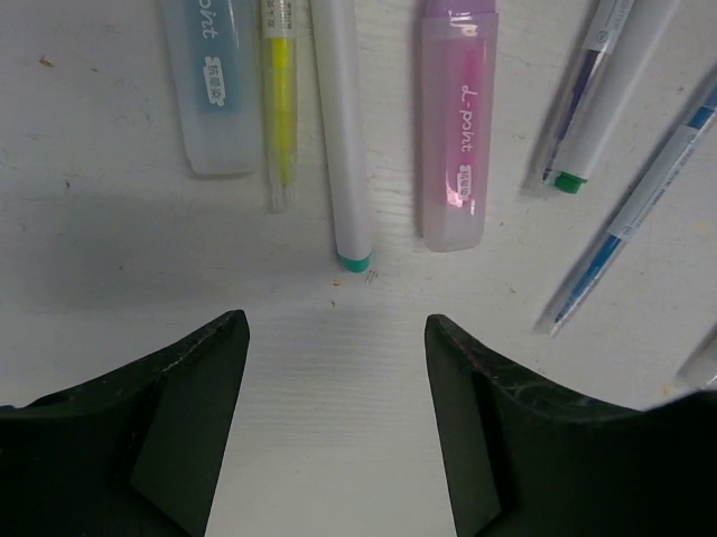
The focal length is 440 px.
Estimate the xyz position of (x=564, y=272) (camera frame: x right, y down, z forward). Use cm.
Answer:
(9.6, 0.0, 19.6)

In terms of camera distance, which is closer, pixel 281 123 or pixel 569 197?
pixel 281 123

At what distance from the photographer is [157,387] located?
0.08m

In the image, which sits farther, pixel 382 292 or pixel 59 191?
pixel 382 292

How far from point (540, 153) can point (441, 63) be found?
0.189 feet

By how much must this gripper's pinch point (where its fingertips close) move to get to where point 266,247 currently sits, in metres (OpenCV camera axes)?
(-0.026, -0.026, 0.015)

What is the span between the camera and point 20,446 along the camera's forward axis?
0.05 meters

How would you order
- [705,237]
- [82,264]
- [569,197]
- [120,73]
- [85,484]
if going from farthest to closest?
[705,237]
[569,197]
[82,264]
[120,73]
[85,484]

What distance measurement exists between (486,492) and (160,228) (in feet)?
0.43

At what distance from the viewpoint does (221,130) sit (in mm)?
133

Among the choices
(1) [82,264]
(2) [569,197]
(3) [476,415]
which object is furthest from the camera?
(2) [569,197]

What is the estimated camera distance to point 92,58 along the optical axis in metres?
0.13

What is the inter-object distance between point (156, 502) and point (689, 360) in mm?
276

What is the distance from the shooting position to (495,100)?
15.5 cm

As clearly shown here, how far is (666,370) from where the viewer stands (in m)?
0.24

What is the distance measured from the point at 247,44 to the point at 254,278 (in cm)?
8.1

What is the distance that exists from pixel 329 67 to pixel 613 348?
0.20m

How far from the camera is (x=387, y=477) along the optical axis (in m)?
0.24

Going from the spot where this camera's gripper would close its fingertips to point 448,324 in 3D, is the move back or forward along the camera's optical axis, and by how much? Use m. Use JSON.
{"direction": "back", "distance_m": 0.019}

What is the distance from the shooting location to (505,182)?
6.72 inches

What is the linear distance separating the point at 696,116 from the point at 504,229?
0.275 feet

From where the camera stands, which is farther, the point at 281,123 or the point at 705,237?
the point at 705,237

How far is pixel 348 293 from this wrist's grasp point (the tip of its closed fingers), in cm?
3.3

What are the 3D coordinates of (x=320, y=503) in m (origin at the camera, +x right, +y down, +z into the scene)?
(-0.016, 0.128, 0.241)

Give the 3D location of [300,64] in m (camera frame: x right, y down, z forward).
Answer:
(-0.015, -0.065, 0.137)

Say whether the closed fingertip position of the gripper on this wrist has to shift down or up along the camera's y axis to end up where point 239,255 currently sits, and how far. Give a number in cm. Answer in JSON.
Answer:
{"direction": "up", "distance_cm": 2.3}

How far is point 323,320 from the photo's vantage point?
0.18 m
